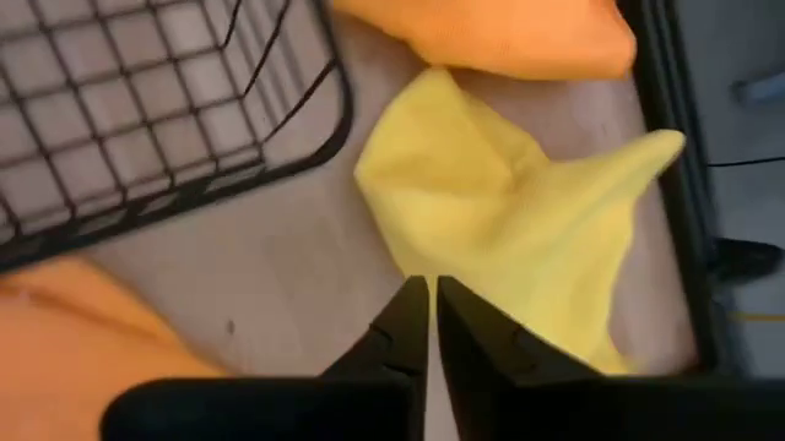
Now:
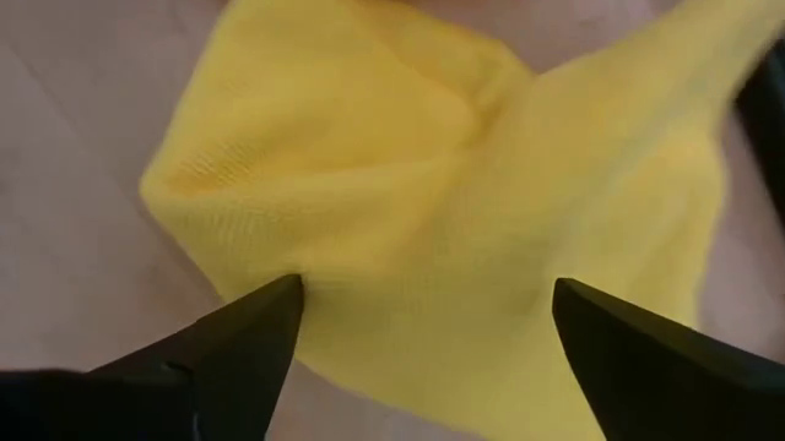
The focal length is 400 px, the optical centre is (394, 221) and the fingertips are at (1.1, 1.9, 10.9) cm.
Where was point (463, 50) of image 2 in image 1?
[512, 138]
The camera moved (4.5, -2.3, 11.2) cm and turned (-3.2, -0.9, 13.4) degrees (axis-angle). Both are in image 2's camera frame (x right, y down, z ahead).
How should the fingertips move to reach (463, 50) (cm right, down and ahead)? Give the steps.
In image 1: (512, 138)
Lens distortion: small
Corrected for the turn = (512, 138) rotated by (3.2, 0.9, -13.4) degrees = (495, 88)
Parallax in y = 88 - 50 = 38 px
Pixels from centre = 88 - 221 = -133 px
Depth = (focal length · move down - pixels from centre · move ahead) / parallax = (400 · (-2.3) - (-133) · 11.2) / 38 = (-920 - (-1489.6)) / 38 = 569.6 / 38 = 15.0 cm
Right of the camera = (x - centre x) · depth / focal length = (463 - 394) · 15.0 / 400 = 2.6 cm
Down from the camera = (y - centre y) · depth / focal length = (50 - 221) · 15.0 / 400 = -6.4 cm
Offset = (right, down, depth) - fingertips = (2.6, -6.4, 15.0) - (1.1, 1.9, 10.9) = (1.5, -8.3, 4.1) cm
Is that point where the fingertips would close? no
